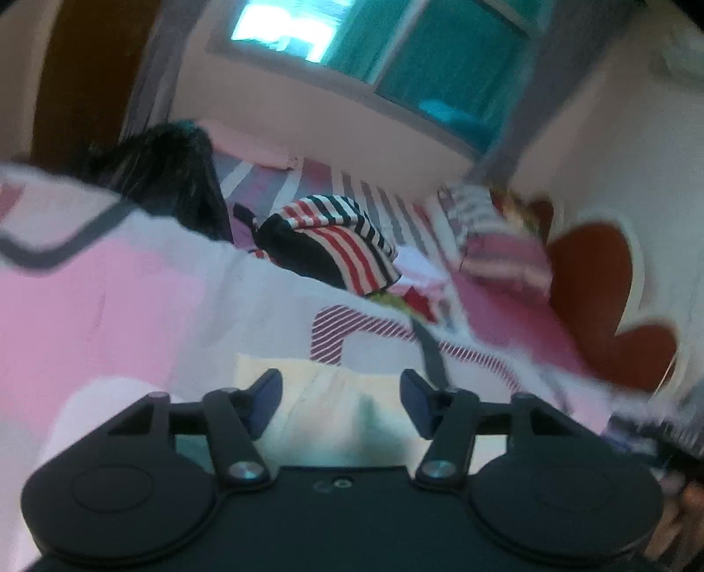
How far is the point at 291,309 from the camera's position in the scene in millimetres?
260

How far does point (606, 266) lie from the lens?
3.668 ft

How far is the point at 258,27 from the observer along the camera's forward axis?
1.217 m

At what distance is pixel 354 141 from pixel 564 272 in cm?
124.9

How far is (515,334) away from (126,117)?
6.572 ft

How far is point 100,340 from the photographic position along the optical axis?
0.153 metres

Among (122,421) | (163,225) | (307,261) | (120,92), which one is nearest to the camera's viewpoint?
(122,421)

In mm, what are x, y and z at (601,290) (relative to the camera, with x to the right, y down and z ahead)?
(1145, -39, 1125)

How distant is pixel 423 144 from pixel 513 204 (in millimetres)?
572

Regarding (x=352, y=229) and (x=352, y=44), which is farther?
(x=352, y=44)

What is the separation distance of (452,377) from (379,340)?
0.078 meters

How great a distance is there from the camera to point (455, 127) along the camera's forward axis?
1.573m

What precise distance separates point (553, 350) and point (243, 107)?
1.773 m

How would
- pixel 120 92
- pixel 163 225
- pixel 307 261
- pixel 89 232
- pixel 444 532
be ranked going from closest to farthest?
1. pixel 444 532
2. pixel 89 232
3. pixel 163 225
4. pixel 307 261
5. pixel 120 92

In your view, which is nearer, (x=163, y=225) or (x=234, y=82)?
(x=163, y=225)

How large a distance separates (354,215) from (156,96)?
126.7 centimetres

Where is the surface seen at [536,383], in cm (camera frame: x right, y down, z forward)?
(24.1, 10.6, 35.0)

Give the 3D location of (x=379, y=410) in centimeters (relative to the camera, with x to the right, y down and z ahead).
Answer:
(2.4, 7.7, 21.7)

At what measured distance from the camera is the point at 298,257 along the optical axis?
68.0 cm

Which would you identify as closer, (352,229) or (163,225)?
(163,225)

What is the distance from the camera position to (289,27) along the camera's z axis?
4.047 feet

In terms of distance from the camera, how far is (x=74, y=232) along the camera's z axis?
0.193 m

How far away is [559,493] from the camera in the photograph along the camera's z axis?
4.5 cm
